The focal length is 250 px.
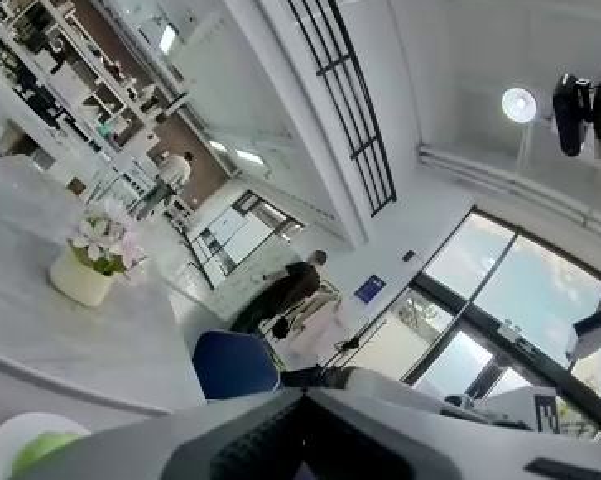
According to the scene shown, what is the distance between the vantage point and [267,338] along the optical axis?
338.1cm

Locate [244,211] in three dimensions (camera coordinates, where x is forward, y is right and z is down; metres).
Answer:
(5.787, -1.311, -0.689)

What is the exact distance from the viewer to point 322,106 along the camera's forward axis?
269.6cm

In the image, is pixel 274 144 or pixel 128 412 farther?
pixel 274 144

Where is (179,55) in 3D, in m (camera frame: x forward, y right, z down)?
(3.523, -1.998, -3.140)

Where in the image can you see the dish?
[0, 446]

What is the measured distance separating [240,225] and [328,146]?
3.146 metres

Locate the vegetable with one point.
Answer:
(43, 449)

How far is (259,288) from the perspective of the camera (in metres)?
3.996

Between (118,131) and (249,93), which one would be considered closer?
(118,131)

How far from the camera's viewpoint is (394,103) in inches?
141.91

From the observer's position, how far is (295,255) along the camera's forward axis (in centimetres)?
414.3

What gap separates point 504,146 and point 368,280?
334.8 cm

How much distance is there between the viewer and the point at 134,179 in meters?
4.221

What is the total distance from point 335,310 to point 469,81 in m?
4.246

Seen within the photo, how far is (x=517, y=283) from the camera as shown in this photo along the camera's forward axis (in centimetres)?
290.5

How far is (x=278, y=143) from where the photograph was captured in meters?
3.594

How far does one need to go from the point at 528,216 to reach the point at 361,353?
3338mm

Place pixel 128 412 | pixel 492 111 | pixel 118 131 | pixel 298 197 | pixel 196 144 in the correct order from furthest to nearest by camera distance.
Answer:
pixel 196 144
pixel 298 197
pixel 492 111
pixel 118 131
pixel 128 412
